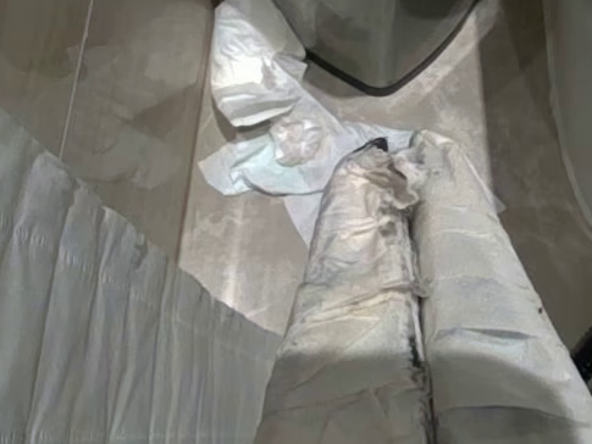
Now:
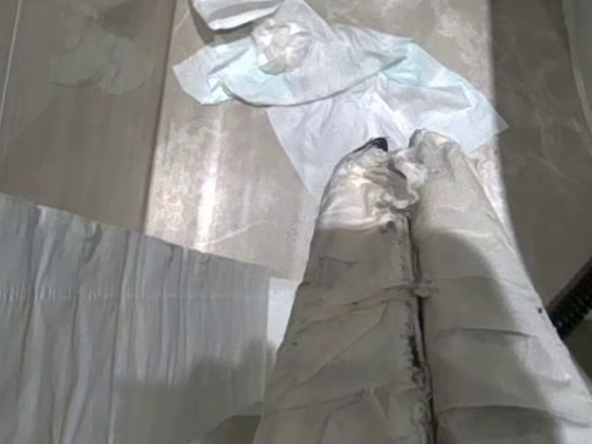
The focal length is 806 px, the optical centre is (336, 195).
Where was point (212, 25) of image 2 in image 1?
[234, 122]
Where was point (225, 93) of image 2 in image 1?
[245, 184]
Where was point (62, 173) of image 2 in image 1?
hidden
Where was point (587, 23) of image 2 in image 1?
[572, 114]
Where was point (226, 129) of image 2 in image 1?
[246, 218]
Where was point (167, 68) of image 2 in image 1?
[193, 165]
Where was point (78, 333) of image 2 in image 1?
[129, 326]
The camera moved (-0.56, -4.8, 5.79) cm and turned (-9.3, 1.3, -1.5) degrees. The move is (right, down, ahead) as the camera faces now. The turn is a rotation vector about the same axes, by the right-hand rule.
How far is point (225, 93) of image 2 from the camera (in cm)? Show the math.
Match in image 1: (245, 184)
Lens distortion: small
Corrected for the turn = (245, 184) rotated by (9.3, -1.3, 1.5) degrees = (227, 49)
Shift in y = 49 - 93 = -44 px
Pixels from centre = 49 - 195 = -146 px
Depth = (focal length * move down - pixels from centre * move ahead) / shift = (806 * (-4.8) - (-146) * 5.79) / (-44) = (-3868.8 - (-845.34)) / (-44) = -3023.46 / (-44) = 68.7 cm
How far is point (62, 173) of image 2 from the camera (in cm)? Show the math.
Match in image 1: hidden, so can't triangulate
Estimated depth ≈ 46.6 cm
